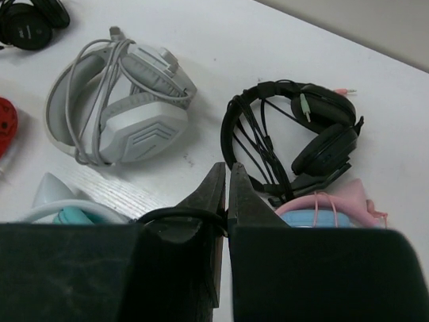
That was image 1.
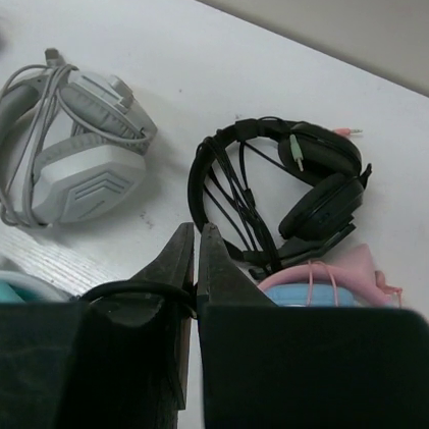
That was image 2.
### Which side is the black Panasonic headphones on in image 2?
right

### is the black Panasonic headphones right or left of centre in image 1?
right

